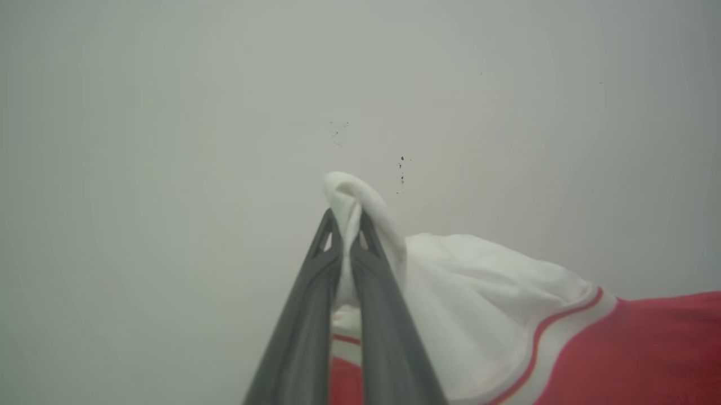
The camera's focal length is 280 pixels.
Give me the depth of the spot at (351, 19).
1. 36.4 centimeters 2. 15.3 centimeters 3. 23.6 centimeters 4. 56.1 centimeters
1
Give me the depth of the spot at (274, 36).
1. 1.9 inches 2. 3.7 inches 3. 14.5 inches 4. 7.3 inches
3
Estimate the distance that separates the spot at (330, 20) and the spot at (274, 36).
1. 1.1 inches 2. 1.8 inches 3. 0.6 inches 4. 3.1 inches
4
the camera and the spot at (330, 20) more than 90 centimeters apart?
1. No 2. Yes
1
